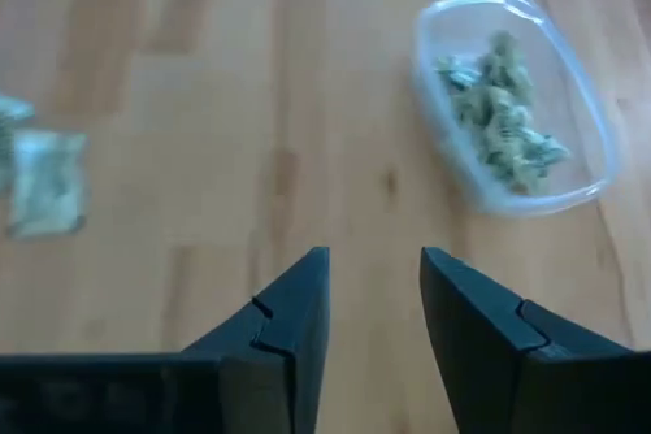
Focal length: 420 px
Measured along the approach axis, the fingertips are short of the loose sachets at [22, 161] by 13.0 centimeters.
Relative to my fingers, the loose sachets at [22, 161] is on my left.
